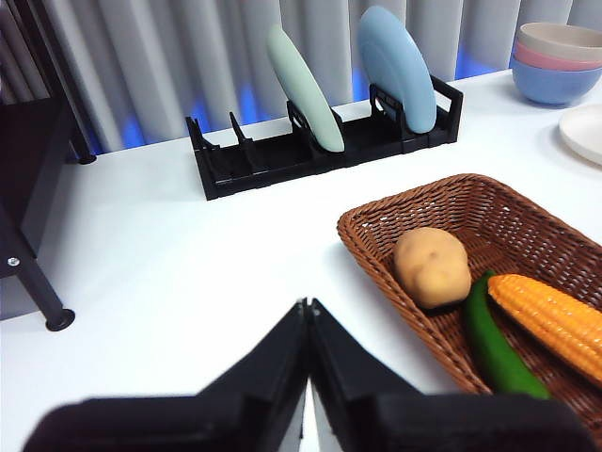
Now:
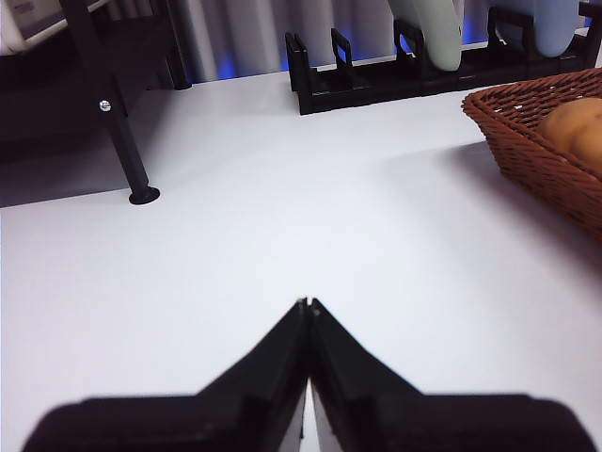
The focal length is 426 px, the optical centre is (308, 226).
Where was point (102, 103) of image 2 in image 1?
[10, 260]
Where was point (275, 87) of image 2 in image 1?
[180, 159]
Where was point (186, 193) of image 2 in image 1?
[101, 311]
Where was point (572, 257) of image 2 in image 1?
[420, 364]
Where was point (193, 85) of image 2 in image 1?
[97, 157]
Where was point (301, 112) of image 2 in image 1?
[206, 197]
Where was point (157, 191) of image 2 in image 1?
[72, 313]
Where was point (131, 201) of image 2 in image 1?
[48, 328]
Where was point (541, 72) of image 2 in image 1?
[413, 148]
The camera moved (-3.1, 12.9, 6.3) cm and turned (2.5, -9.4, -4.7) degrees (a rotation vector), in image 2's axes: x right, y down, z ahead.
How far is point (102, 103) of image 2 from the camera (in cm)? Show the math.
Same point in image 1: (10, 260)
Lens distortion: small
Without the rotation = (10, 260) rotated by (-2.5, 9.4, 4.7) degrees = (101, 255)
Shift in y = 255 - 103 = 152 px
Pixels from centre = 255 - 226 = 29 px
Depth = (focal length * move down - pixels from centre * move ahead) / shift = (426 * 12.9 - 29 * 6.3) / 152 = (5495.4 - 182.7) / 152 = 5312.7 / 152 = 35.0 cm
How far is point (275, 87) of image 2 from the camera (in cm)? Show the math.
Same point in image 1: (180, 159)
Lens distortion: small
Without the rotation = (180, 159) rotated by (-2.5, 9.4, 4.7) degrees = (259, 173)
Shift in y = 173 - 87 = 86 px
Pixels from centre = 173 - 226 = -53 px
Depth = (focal length * move down - pixels from centre * move ahead) / shift = (426 * 12.9 - (-53) * 6.3) / 86 = (5495.4 - (-333.9)) / 86 = 5829.3 / 86 = 67.8 cm
